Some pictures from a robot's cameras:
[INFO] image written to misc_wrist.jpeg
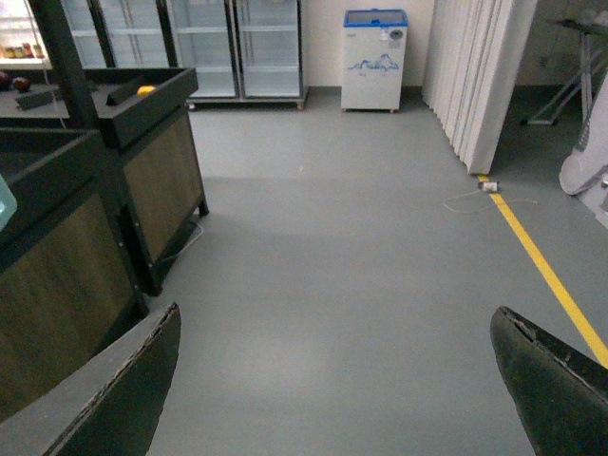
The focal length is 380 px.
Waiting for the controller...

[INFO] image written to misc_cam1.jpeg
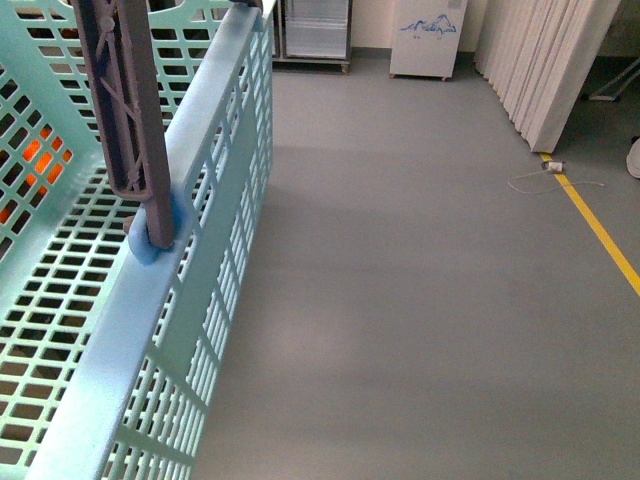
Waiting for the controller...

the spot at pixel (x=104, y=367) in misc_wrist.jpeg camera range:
74 mm
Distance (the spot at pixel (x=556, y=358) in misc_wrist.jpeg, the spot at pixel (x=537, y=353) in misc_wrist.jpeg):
5 mm
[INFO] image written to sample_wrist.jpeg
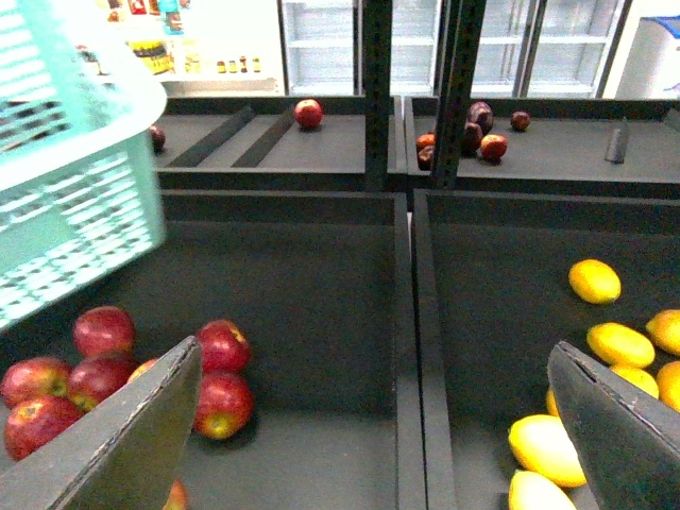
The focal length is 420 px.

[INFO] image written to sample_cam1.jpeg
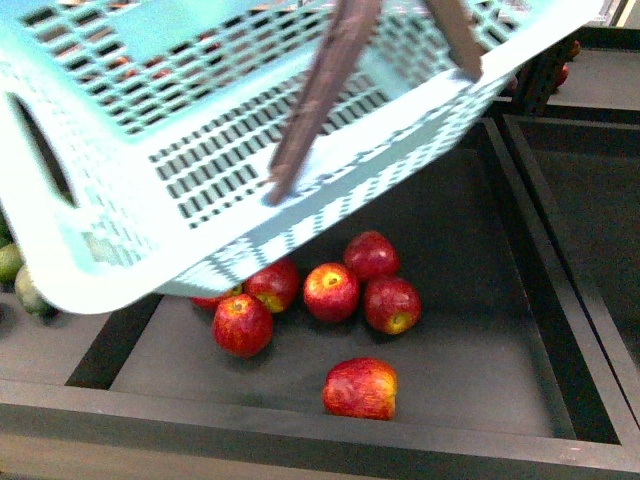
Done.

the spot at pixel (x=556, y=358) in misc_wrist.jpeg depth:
77 mm
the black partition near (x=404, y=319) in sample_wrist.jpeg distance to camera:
610 mm
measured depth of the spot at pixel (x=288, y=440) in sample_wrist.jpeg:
499 mm
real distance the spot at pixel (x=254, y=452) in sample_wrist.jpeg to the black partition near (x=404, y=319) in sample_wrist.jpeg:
266 mm
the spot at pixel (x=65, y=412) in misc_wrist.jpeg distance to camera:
62 mm
